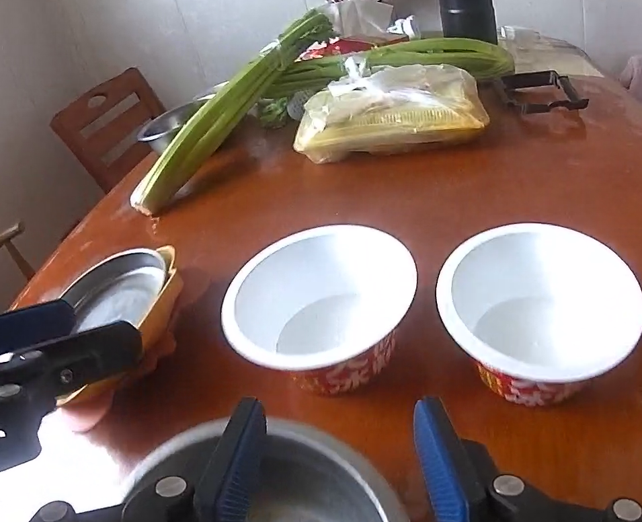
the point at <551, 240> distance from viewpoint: 21.1 centimeters
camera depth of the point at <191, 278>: 35.8 centimeters
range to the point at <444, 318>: 18.4 centimeters
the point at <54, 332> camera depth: 17.0 centimeters
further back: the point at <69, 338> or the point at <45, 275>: the point at <45, 275>
